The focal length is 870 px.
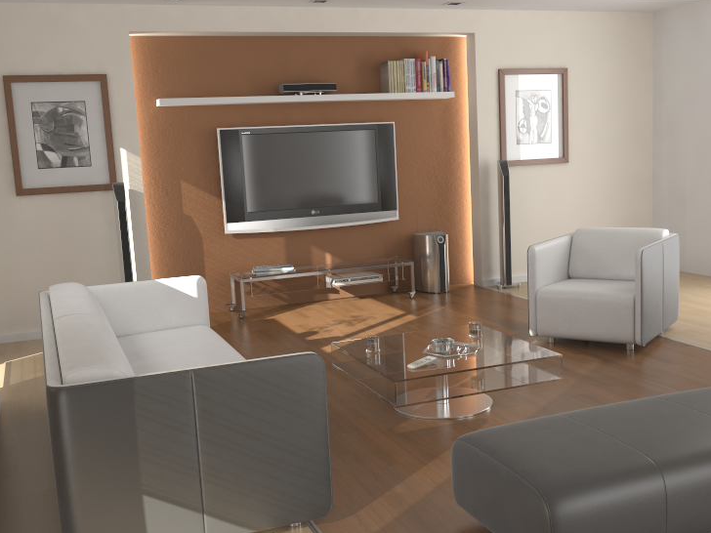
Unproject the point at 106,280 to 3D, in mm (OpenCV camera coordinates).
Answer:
(-1962, 113, 6921)

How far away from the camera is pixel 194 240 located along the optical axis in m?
7.38

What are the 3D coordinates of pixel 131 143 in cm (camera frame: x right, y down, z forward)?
(-175, -96, 687)

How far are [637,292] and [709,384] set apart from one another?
82 cm

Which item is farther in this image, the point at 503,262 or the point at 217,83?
the point at 503,262

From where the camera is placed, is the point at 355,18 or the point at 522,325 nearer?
the point at 522,325

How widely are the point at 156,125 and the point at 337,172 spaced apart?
1.58 m

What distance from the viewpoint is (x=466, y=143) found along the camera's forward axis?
8.15 m

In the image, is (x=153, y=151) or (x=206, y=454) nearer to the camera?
(x=206, y=454)

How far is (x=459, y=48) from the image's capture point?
26.3 feet

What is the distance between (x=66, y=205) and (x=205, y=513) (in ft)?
14.4

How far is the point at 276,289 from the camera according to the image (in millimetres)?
7424

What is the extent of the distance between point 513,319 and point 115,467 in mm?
4222

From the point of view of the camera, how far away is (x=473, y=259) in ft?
27.0

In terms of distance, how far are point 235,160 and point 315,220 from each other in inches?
34.4

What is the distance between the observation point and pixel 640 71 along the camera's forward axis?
8441 mm

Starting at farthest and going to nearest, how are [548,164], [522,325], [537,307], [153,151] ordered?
1. [548,164]
2. [153,151]
3. [522,325]
4. [537,307]

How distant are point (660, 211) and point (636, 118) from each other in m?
0.95

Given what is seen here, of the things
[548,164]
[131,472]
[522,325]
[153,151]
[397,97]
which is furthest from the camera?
[548,164]

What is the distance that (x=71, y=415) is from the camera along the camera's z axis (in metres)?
2.75

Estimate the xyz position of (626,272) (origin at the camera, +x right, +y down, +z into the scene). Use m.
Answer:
(1.85, 0.04, 5.84)

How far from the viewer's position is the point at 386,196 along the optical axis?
7.83m

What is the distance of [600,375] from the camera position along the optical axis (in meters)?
4.90
